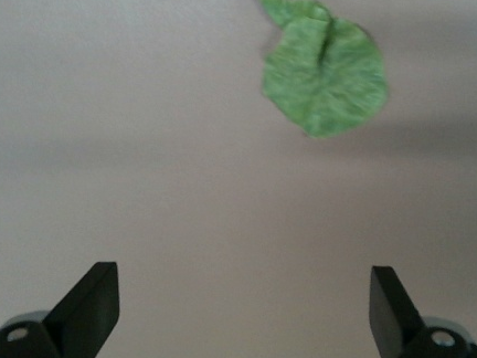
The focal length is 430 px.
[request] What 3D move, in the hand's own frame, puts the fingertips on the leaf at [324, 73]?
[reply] Right by 2.3 inches, up by 3.5 inches, forward by 9.2 inches.
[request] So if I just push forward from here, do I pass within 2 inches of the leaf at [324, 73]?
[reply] No.
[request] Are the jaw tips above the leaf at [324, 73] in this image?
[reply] No.
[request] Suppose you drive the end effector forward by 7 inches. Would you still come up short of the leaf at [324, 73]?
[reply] Yes.
